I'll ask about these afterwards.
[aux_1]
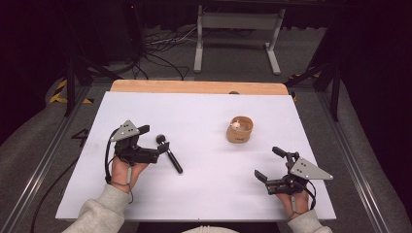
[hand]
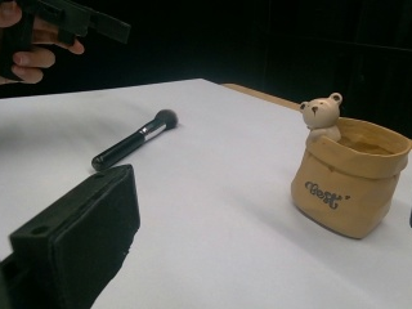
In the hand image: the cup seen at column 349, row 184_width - 0.073 meters
